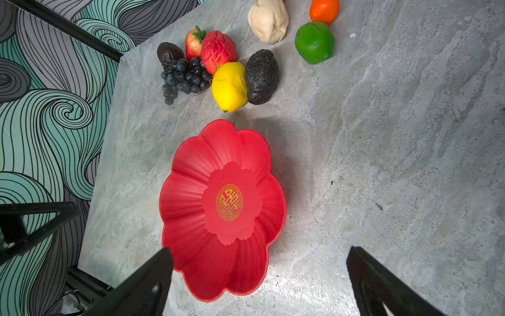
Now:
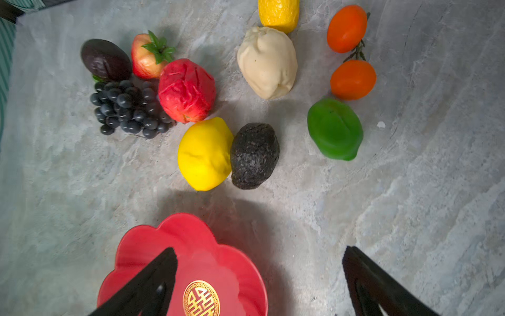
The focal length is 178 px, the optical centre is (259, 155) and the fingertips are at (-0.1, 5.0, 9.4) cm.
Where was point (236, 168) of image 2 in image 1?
[248, 81]
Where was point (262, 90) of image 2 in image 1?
[264, 32]
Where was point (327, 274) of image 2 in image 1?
[322, 152]
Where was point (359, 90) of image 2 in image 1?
[329, 12]
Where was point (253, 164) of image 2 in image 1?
[259, 73]
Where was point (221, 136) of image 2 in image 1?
[238, 67]
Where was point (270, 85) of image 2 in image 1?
[268, 25]
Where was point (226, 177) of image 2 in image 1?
[244, 101]
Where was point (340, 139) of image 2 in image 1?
[315, 39]
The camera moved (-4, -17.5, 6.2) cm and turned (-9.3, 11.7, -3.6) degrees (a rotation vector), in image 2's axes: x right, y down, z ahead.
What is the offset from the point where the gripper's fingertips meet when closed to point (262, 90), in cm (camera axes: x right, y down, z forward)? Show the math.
In image 1: (264, 32)
Lens distortion: small, but non-square pixels can throw off triangulation
Depth ≈ 20.5 cm
Right of the camera ≈ 0.3 cm
Down from the camera ≈ -7.0 cm
Offset = (right, down, depth) - fingertips = (0.3, -7.0, 20.5) - (-0.1, 5.0, 9.4) = (0.4, -12.0, 11.1) cm
Between the fingers? no
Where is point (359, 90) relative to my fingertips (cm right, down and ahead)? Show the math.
In image 1: (329, 12)
Lens distortion: small, but non-square pixels can throw off triangulation
Depth ≈ 18.4 cm
Right of the camera ≈ 10.3 cm
Down from the camera ≈ -6.3 cm
Offset = (right, down, depth) - fingertips = (10.3, -6.3, 18.4) - (-0.1, 5.0, 9.4) = (10.4, -11.3, 9.0) cm
Between the fingers? no
